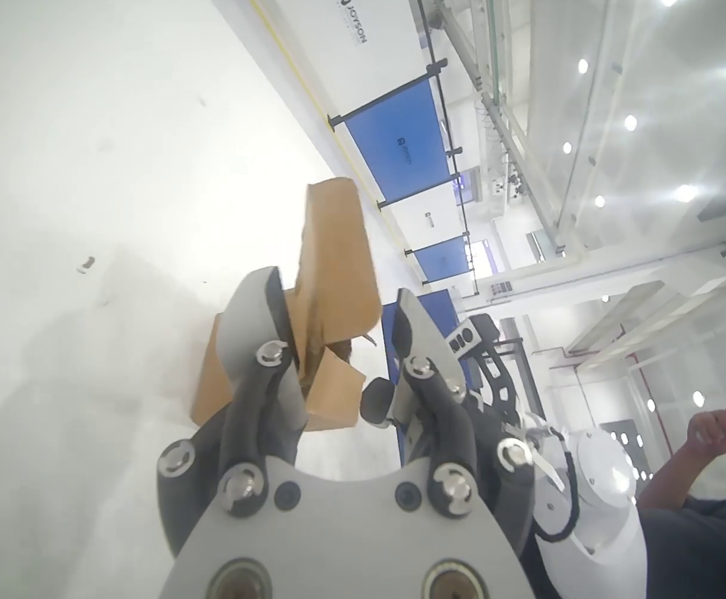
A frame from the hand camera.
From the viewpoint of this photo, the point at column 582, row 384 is 20 ft away.
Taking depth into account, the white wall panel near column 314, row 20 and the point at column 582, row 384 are 25 ft apart.
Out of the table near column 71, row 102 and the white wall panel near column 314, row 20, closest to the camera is the table.
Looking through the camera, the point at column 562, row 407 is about 20 ft away.
